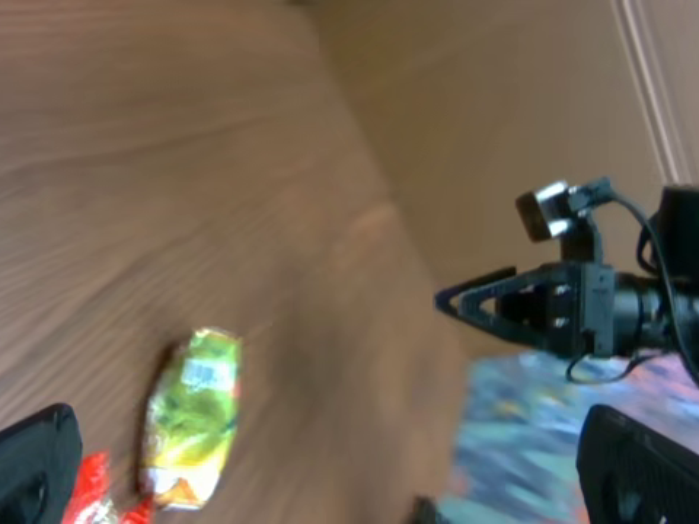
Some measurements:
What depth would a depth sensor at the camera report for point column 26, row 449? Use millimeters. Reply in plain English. The range from the camera to point column 26, row 449 is 73mm.
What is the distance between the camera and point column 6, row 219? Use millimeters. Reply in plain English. The z-distance from the camera to point column 6, row 219 is 314mm.
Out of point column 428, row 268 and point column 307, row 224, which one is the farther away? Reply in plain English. Depth comparison of point column 428, row 268 and point column 307, row 224: the farther is point column 428, row 268.
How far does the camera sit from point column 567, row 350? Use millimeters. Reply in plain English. Point column 567, row 350 lies at roughly 313mm from the camera.
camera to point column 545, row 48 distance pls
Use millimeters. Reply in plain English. The depth at point column 545, row 48 is 776mm.
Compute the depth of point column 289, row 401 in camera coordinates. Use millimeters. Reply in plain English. The depth of point column 289, row 401 is 508mm.
